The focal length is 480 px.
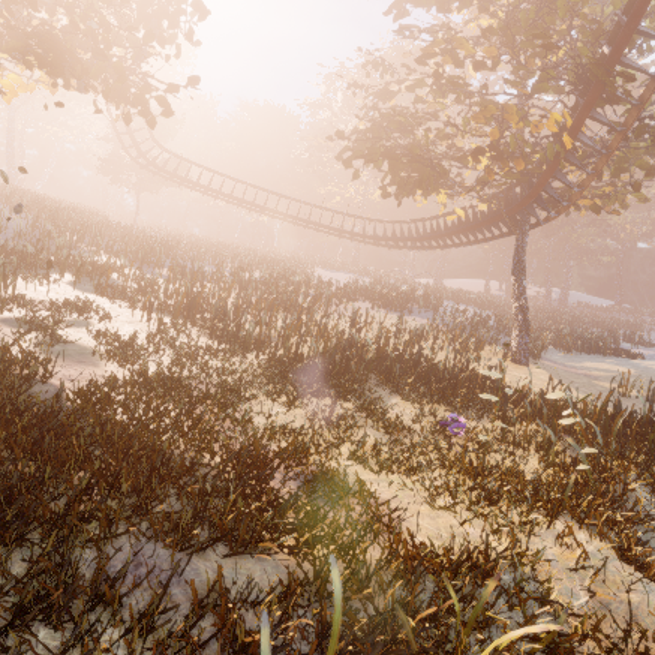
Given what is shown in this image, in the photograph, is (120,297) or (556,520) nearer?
(556,520)

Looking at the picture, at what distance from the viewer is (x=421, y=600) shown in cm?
541

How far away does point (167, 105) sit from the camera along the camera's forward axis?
1243cm

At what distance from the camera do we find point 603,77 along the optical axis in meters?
14.8

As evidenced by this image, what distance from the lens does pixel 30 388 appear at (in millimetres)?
7259

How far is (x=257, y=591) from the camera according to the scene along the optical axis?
15.0ft

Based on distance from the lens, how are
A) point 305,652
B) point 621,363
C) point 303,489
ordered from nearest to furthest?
1. point 305,652
2. point 303,489
3. point 621,363

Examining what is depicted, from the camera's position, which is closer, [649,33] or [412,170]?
[649,33]

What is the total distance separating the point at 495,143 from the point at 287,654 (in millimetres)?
18333

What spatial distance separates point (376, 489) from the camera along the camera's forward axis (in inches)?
309

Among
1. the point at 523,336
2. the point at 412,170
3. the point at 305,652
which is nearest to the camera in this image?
the point at 305,652

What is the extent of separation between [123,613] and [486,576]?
3.86m

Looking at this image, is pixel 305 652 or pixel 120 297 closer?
pixel 305 652

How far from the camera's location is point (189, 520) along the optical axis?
5142 mm

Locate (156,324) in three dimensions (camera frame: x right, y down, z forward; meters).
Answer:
(-5.26, -0.12, 14.36)

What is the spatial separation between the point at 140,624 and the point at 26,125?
63.4m

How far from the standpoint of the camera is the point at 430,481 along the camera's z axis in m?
7.94

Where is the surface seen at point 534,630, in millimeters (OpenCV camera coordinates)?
(1728, 2543, 4360)

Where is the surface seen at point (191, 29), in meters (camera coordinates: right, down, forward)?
(-3.22, -7.01, 10.64)

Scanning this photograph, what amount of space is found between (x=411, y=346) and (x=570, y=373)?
9.22 m

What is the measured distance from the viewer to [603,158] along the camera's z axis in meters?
17.1

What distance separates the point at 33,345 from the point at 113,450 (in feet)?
17.2

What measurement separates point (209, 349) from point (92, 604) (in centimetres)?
812
